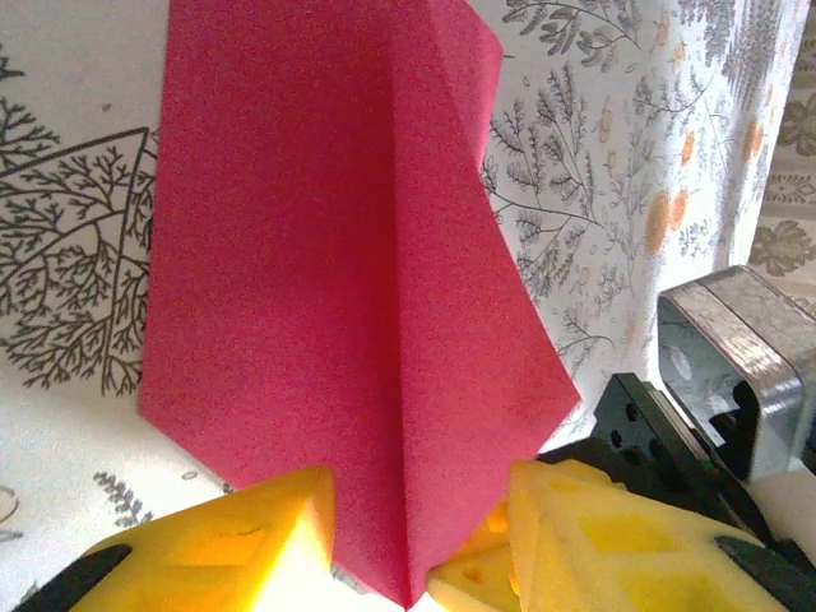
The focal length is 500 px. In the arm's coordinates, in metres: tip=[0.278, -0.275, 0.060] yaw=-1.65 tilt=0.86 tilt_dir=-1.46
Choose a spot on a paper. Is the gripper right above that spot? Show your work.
Paper: pixel (344, 324)
Spot straight below the gripper: (299, 420)
Error right in the image: about 0.013 m
Error up in the image: about 0.022 m
Image right, in the arm's axes = (cos(yaw), sin(yaw)) = (cos(-1.65), sin(-1.65)) = (-0.079, -0.997)
Image up, in the arm's axes = (-sin(yaw), cos(yaw)) = (0.997, -0.079)
Move = error right * image right + error up * image up = 0.013 * (-0.079, -0.997) + 0.022 * (0.997, -0.079) = (0.021, -0.015) m
Target = tip + move = (0.278, -0.275) + (0.021, -0.015) = (0.299, -0.290) m
Distance to move = sqrt(0.021^2 + (-0.015)^2) = 0.026 m
Lined up (within 0.02 m)? 0.026 >= 0.02, so no
